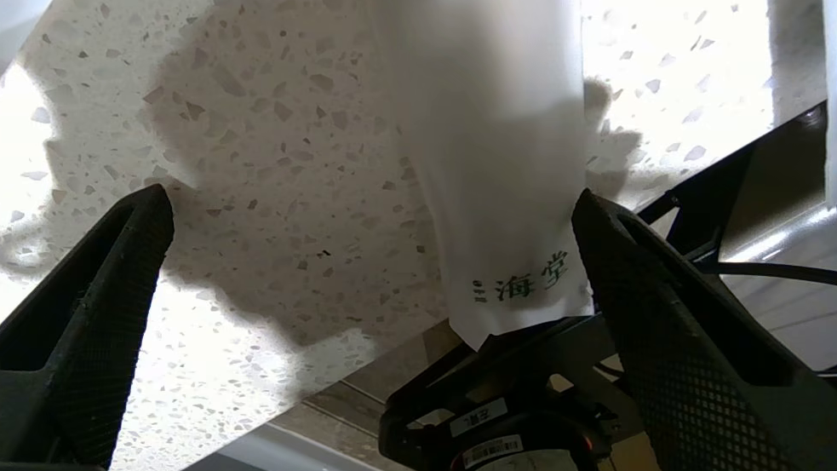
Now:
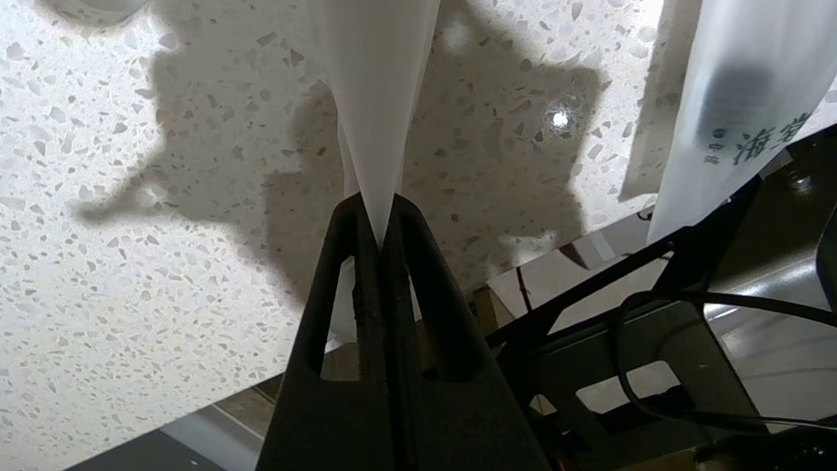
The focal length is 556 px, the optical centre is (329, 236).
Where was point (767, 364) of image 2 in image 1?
[787, 315]
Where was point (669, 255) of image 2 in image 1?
[676, 211]
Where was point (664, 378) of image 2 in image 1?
hidden
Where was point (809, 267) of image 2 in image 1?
[830, 210]
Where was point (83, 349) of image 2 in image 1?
hidden
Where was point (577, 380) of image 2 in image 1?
[592, 354]
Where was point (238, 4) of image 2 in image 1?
[109, 61]
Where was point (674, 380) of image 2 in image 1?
hidden
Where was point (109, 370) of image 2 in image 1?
hidden
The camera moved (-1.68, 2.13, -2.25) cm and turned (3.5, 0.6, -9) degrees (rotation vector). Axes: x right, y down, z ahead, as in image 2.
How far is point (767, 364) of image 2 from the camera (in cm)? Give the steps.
In image 1: (787, 315)
Lens distortion: small
Without the rotation = (787, 315) rotated by (-3.5, -0.6, 9) degrees = (763, 420)
Disparity in y = 420 - 364 = 56 px
Pixels from centre = 420 - 236 = 184 px
Depth = (focal length * move down - pixels from centre * move ahead) / disparity = (556 * 2.13 - 184 * (-2.25)) / 56 = (1184.28 - (-414)) / 56 = 1598.28 / 56 = 28.5 cm
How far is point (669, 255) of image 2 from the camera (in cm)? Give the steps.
In image 1: (676, 211)
Lens distortion: small
Without the rotation = (676, 211) rotated by (-3.5, -0.6, 9) degrees = (666, 299)
Disparity in y = 299 - 255 = 44 px
Pixels from centre = 299 - 236 = 63 px
Depth = (focal length * move down - pixels from centre * move ahead) / disparity = (556 * 2.13 - 63 * (-2.25)) / 44 = (1184.28 - (-141.75)) / 44 = 1326.03 / 44 = 30.1 cm
